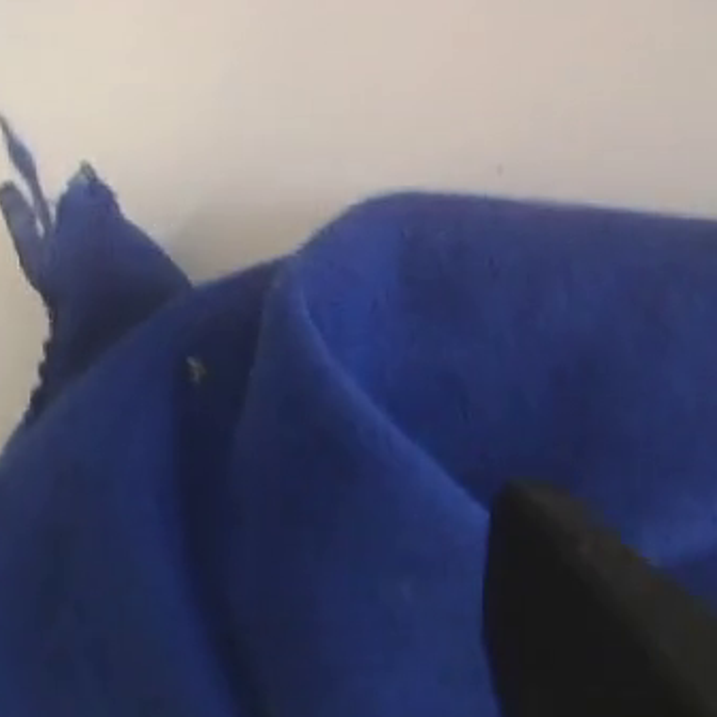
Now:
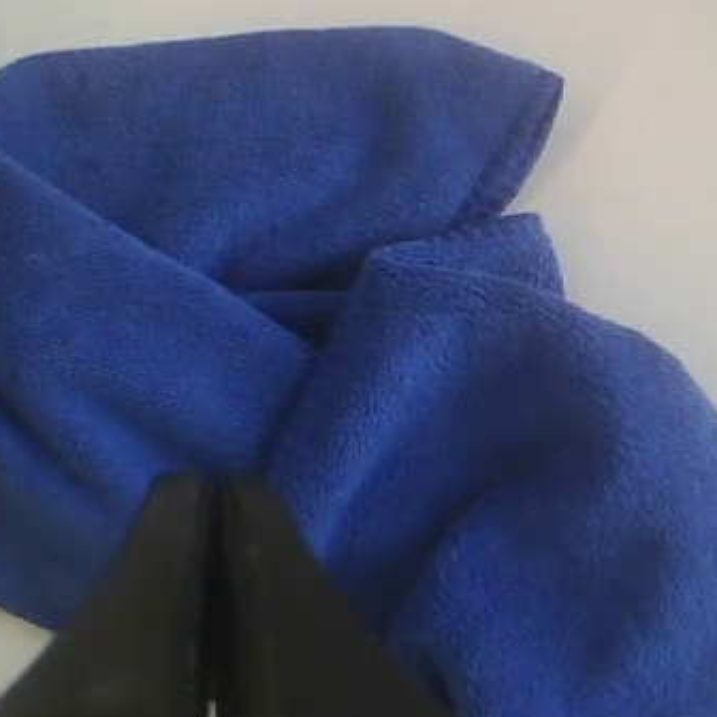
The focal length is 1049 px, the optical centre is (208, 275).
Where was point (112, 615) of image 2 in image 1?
on the gripper
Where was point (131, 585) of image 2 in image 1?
on the gripper
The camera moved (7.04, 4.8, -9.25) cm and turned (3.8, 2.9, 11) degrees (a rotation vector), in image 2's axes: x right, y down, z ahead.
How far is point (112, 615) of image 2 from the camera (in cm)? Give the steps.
Same point in image 1: it moves with the camera, so can't triangulate
Depth ≈ 8.5 cm
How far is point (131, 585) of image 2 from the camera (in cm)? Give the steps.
Same point in image 1: it moves with the camera, so can't triangulate
Depth ≈ 9.0 cm
